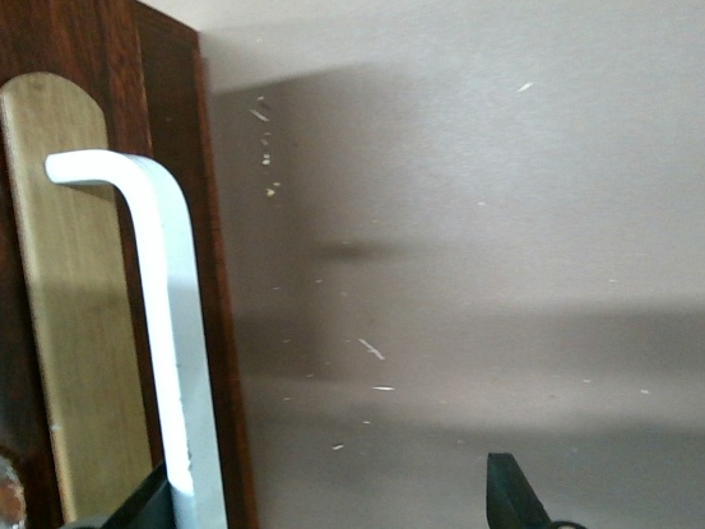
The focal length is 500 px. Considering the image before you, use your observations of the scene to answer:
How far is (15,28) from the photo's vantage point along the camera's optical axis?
0.138 meters

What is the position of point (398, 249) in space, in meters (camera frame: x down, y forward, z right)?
(-0.008, 0.254, 0.024)

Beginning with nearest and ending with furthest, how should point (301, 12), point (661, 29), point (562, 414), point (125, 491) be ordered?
1. point (125, 491)
2. point (661, 29)
3. point (562, 414)
4. point (301, 12)

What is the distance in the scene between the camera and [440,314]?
0.249m

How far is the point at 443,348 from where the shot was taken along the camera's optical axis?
250 mm

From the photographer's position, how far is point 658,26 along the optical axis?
202mm

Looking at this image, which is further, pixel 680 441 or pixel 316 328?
pixel 316 328

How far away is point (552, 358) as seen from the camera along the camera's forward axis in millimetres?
230

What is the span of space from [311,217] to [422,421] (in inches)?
4.90

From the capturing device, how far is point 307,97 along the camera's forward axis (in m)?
0.264

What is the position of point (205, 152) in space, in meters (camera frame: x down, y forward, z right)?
(-0.063, 0.286, -0.083)

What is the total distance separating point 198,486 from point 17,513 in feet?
0.160

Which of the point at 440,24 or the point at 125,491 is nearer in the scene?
the point at 125,491

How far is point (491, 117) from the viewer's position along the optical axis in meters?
0.231

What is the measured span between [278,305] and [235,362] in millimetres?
47

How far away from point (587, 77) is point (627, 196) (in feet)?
0.182

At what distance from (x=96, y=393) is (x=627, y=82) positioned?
9.16 inches

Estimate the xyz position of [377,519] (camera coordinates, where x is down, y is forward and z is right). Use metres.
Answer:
(0.145, 0.274, 0.015)

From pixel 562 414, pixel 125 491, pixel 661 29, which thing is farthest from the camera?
pixel 562 414

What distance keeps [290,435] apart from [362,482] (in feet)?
0.166

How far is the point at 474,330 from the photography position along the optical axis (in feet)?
0.798

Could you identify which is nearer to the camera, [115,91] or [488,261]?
[115,91]

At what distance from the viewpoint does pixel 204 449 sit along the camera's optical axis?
0.425 ft
